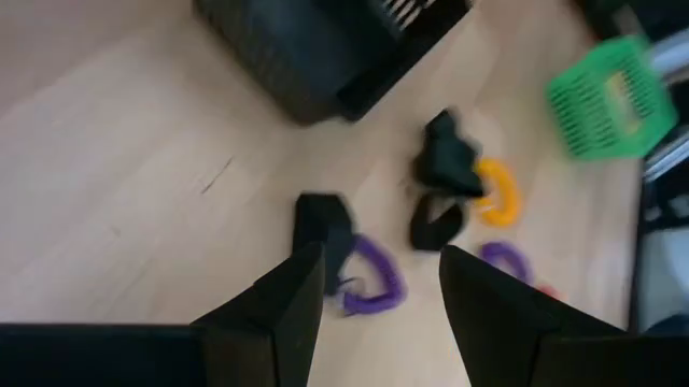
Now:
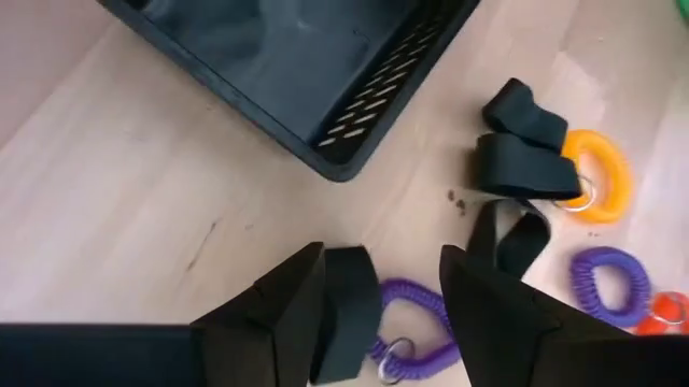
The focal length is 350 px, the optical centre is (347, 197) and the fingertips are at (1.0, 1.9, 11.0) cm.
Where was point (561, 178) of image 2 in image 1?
[475, 183]
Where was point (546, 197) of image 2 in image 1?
[464, 192]
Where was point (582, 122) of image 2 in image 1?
[490, 154]
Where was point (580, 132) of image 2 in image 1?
[489, 159]
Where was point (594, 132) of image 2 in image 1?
[497, 161]
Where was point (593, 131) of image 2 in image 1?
[496, 160]
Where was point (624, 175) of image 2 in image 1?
[515, 195]
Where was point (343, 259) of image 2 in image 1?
[324, 202]
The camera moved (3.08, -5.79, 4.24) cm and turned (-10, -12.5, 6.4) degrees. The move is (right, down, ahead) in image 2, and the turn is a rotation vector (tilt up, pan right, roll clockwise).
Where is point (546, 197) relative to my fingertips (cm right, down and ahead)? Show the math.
Match in image 1: (464, 192)
Lens distortion: small
With the camera's turn undone = (464, 192) rotated by (10, 12.5, -6.4) degrees = (556, 107)
Shift in y = 107 - 197 = -90 px
Pixels from centre = 107 - 197 = -90 px
Depth = (focal length * move down - pixels from centre * move ahead) / shift = (350 * (-5.79) - (-90) * 4.24) / (-90) = (-2026.5 - (-381.6)) / (-90) = -1644.9 / (-90) = 18.3 cm
Right of the camera = (x - centre x) * depth / focal length = (546 - 347) * 18.3 / 350 = 10.4 cm
Down from the camera = (y - centre y) * depth / focal length = (197 - 197) * 18.3 / 350 = 0.0 cm
From the fingertips = (right, down, depth) - fingertips = (10.4, 0.0, 18.3) - (1.0, 1.9, 11.0) = (9.4, -1.9, 7.3) cm
Between the fingers? no
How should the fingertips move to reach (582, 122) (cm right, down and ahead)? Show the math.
Match in image 1: (490, 154)
Lens distortion: small
With the camera's turn undone = (490, 154) rotated by (10, 12.5, -6.4) degrees = (588, 56)
Shift in y = 56 - 122 = -66 px
Pixels from centre = 56 - 197 = -141 px
Depth = (focal length * move down - pixels from centre * move ahead) / shift = (350 * (-5.79) - (-141) * 4.24) / (-66) = (-2026.5 - (-597.84)) / (-66) = -1428.66 / (-66) = 21.6 cm
Right of the camera ≈ 14.7 cm
Down from the camera ≈ -4.8 cm
From the fingertips = (right, down, depth) - fingertips = (14.7, -4.8, 21.6) - (1.0, 1.9, 11.0) = (13.7, -6.7, 10.6) cm
Between the fingers? no
